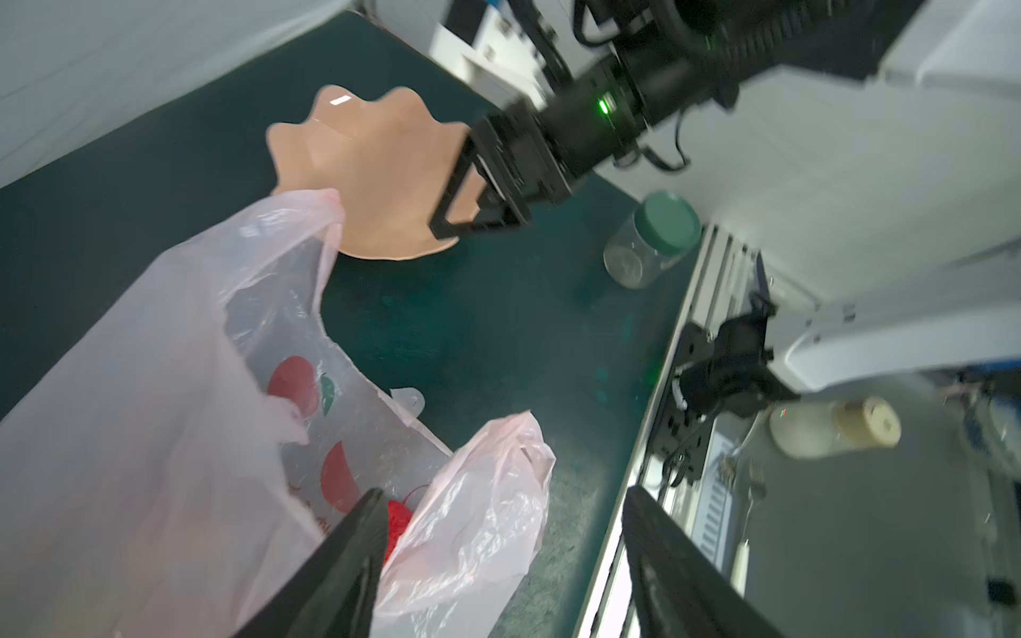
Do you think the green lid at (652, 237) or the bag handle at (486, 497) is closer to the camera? That's the bag handle.
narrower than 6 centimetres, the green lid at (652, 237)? No.
